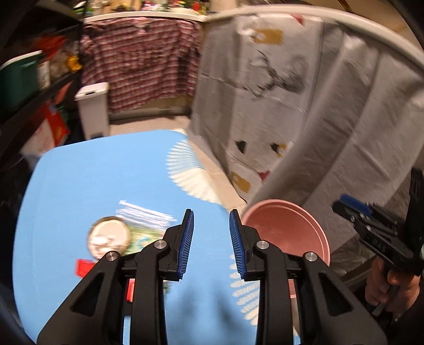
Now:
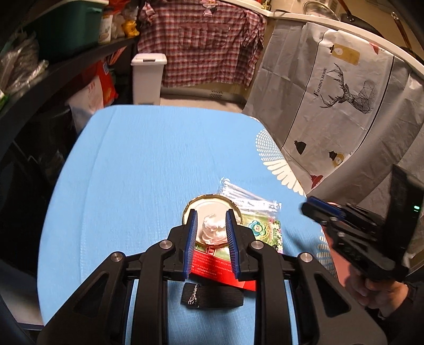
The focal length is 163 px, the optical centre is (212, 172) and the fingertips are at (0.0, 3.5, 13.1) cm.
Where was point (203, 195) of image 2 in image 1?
[102, 219]
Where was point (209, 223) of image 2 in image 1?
[94, 242]
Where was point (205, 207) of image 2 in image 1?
[102, 228]
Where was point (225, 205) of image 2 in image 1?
[118, 225]
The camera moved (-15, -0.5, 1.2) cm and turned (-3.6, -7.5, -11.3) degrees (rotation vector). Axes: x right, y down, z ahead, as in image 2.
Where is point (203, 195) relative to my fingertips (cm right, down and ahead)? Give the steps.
Match in image 1: (102, 219)
Lens distortion: too large to triangulate
Depth by eye ≈ 23.4 cm
Right of the camera = (x - centre x) * depth / focal length = (203 - 212) * 23.4 / 163 = -1.3 cm
Down from the camera = (y - centre y) * depth / focal length = (195 - 172) * 23.4 / 163 = 3.3 cm
From the fingertips = (right, down, depth) - fingertips = (-1.3, 3.3, 23.4) - (0.0, 3.5, 13.1) = (-1.3, -0.2, 10.3) cm
If I closed now, would that point be between the fingertips? no
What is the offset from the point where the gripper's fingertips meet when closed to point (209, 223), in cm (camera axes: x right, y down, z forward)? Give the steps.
Match in image 1: (94, 242)
Lens distortion: too large to triangulate
Depth by eye ≈ 17.8 cm
Right of the camera = (x - centre x) * depth / focal length = (209 - 212) * 17.8 / 163 = -0.3 cm
Down from the camera = (y - centre y) * depth / focal length = (223 - 172) * 17.8 / 163 = 5.6 cm
From the fingertips = (right, down, depth) - fingertips = (-0.3, 5.6, 17.8) - (0.0, 3.5, 13.1) = (-0.3, 2.1, 4.7) cm
If I closed now, would that point be between the fingertips? no
